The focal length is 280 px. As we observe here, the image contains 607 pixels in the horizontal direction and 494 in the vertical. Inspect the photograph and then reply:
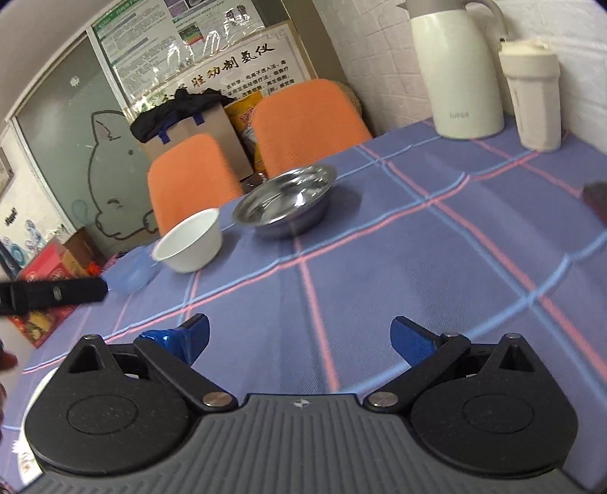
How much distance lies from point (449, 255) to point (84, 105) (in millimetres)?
1753

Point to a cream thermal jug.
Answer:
[455,72]

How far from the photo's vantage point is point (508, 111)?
353 mm

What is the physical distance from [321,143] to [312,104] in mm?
139

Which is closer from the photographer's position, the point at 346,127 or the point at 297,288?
the point at 297,288

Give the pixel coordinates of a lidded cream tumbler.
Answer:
(533, 95)

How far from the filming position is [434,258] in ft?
0.70

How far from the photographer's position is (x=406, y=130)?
472 millimetres

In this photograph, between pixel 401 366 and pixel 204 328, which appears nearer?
pixel 204 328

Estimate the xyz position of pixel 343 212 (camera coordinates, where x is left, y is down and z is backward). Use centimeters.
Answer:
(-4.6, -4.0, -33.0)

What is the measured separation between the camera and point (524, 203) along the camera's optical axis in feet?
0.68

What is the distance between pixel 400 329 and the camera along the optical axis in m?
0.12

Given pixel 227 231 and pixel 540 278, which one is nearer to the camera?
pixel 540 278

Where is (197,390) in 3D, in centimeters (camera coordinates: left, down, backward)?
(2.6, 3.5, -5.8)

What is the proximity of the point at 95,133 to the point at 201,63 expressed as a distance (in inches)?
28.37

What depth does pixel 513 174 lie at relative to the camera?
0.807ft

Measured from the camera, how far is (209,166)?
34.26 inches

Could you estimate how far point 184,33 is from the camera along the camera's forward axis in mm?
961

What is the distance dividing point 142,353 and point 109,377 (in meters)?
0.02
